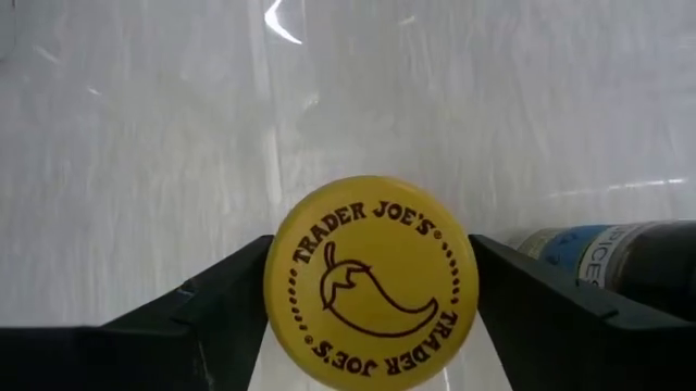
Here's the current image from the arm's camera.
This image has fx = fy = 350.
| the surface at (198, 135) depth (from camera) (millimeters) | 198 |
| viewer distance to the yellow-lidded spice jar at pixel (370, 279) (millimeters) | 78 |
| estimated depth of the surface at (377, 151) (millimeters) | 193 |
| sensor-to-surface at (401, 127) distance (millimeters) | 194 |
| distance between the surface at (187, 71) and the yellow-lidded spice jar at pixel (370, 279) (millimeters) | 183 |
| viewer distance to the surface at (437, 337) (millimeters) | 77 |
